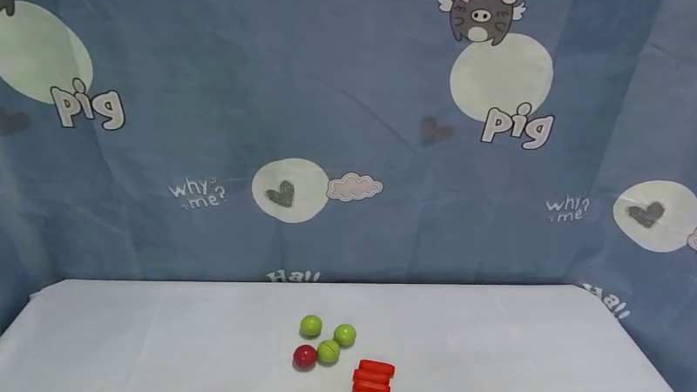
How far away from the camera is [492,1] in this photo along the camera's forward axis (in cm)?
52.5

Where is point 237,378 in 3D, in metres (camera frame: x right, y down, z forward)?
(-0.154, 0.283, 0.581)

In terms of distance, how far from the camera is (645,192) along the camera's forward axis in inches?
26.89

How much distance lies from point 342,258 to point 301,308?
0.412 feet

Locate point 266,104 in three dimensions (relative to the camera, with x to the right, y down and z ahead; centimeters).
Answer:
(-11.8, -14.6, 61.1)

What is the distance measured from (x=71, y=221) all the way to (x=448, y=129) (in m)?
0.627

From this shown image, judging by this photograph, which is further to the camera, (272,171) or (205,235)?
(205,235)

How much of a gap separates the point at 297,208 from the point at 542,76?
1.371 feet

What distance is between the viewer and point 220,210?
0.689 metres

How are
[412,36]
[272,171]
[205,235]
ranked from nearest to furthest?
1. [412,36]
2. [272,171]
3. [205,235]

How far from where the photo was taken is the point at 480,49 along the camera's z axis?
0.563 metres

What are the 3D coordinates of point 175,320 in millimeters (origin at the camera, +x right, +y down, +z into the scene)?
(-276, 221, 670)

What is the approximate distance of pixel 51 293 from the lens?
28.34 inches

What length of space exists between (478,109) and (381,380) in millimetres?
455

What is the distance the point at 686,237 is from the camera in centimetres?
63.1

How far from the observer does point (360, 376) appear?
58.9cm

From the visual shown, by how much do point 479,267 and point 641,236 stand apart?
0.882 ft

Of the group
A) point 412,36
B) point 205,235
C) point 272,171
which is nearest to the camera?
point 412,36

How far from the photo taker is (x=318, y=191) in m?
0.692

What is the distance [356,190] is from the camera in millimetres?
702

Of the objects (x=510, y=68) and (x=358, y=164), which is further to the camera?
(x=358, y=164)

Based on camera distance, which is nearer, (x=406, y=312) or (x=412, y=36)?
(x=412, y=36)

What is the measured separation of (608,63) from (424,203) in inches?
13.63
